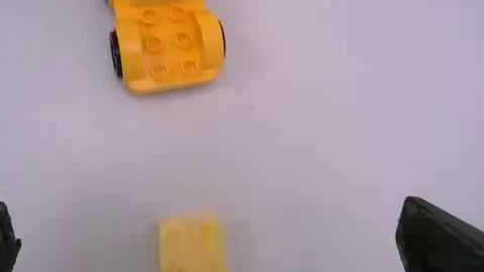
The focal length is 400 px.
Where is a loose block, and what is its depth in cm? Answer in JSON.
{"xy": [193, 266], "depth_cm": 18.9}
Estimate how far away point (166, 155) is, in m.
0.221
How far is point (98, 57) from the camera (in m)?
0.228
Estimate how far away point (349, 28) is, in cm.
26.5
